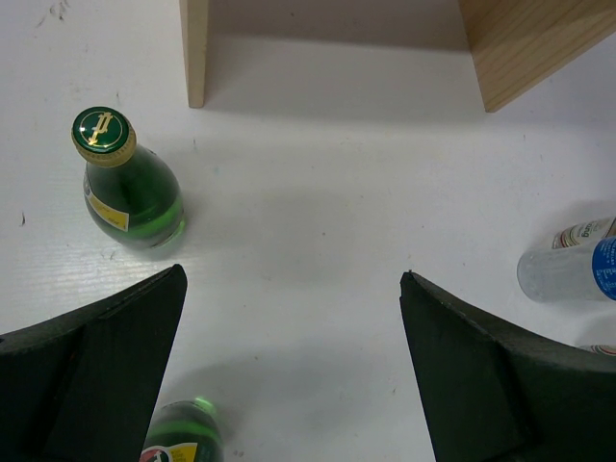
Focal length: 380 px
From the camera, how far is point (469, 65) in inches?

20

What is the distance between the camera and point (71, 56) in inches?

14

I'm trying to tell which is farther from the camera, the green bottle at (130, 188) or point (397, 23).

point (397, 23)

